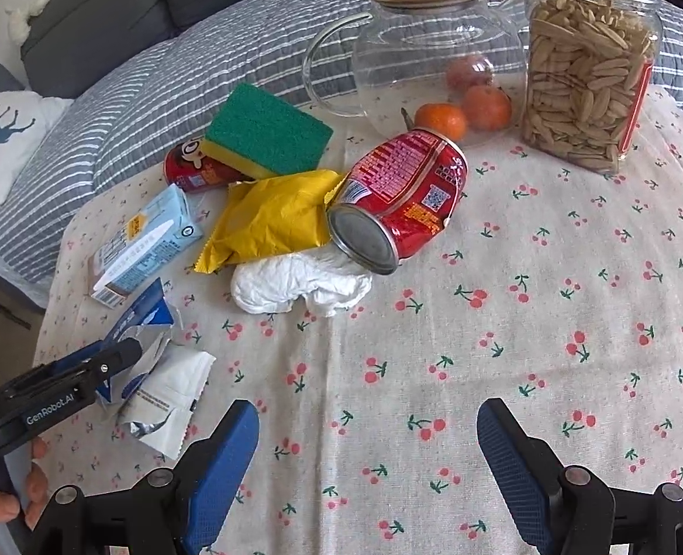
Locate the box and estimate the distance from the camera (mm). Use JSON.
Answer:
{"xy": [147, 244], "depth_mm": 272}

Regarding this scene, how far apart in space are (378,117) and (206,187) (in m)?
0.162

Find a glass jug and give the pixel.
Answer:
(431,46)

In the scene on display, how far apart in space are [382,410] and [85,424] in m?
0.271

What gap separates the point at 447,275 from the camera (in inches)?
8.14

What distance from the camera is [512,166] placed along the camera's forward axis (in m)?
0.232

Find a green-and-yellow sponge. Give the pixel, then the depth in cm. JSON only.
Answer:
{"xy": [268, 134], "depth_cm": 25.2}

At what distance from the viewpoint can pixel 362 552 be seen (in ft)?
0.467

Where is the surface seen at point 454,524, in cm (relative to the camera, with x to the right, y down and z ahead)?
(5.3, 11.9, 13.8)

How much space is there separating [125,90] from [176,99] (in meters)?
0.346

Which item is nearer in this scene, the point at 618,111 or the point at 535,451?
the point at 535,451

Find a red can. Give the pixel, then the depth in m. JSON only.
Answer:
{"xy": [402, 198], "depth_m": 0.207}

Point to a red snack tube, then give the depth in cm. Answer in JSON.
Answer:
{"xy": [192, 166], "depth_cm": 28.8}

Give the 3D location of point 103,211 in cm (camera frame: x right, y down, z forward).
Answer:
(-31.7, -9.4, 39.8)

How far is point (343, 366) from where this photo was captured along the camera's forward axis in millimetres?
197

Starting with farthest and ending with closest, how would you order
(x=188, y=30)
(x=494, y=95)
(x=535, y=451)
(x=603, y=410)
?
(x=188, y=30), (x=494, y=95), (x=603, y=410), (x=535, y=451)

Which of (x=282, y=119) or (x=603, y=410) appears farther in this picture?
(x=282, y=119)

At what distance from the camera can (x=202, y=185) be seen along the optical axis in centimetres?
30.3

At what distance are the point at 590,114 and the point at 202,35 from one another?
66.4cm

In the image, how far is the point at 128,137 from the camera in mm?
417

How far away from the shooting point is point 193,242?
296 millimetres

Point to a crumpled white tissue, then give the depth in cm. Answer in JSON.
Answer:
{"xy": [297, 283], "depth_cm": 21.2}

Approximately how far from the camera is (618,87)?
0.150 meters
